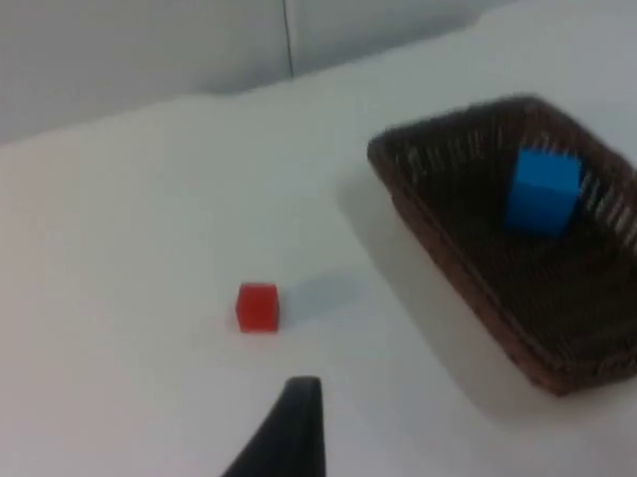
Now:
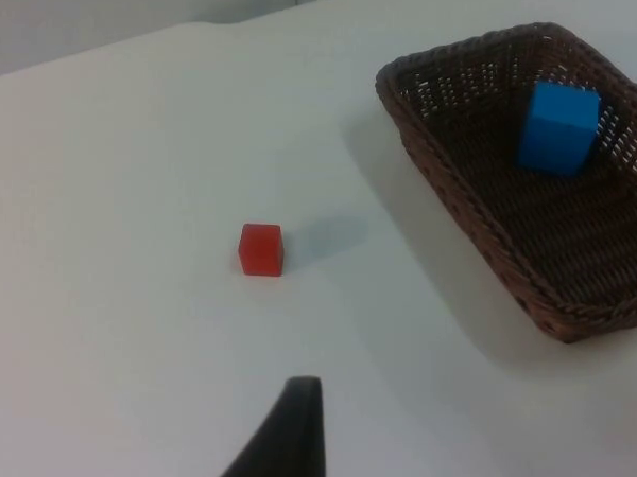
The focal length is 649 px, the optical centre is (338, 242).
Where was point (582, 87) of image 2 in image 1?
[563, 154]
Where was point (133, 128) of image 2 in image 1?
[135, 194]
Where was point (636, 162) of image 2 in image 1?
[618, 224]
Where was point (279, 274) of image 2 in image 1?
[275, 330]
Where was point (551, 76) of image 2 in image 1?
[534, 144]
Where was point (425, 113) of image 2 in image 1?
[414, 179]
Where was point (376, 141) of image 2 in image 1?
[369, 205]
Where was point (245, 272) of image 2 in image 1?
[242, 330]
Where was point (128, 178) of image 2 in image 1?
[130, 242]
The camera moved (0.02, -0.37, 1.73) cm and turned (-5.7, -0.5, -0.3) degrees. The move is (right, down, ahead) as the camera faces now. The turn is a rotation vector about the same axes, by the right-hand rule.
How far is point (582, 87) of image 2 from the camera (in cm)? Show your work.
Same point in image 1: (563, 154)
Lens distortion: small
Without the rotation = (563, 154) rotated by (5.7, 0.5, 0.3) degrees = (574, 88)
Shift in x = 574 - 582 = -8 px, too small to triangulate
Depth ≈ 56.5 cm
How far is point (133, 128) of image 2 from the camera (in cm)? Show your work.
Same point in image 1: (135, 194)
Lens distortion: small
Without the rotation = (135, 194) rotated by (5.7, 0.5, 0.3) degrees = (139, 128)
Shift in x = 139 - 133 = 6 px, too small to triangulate
Depth ≈ 61.9 cm
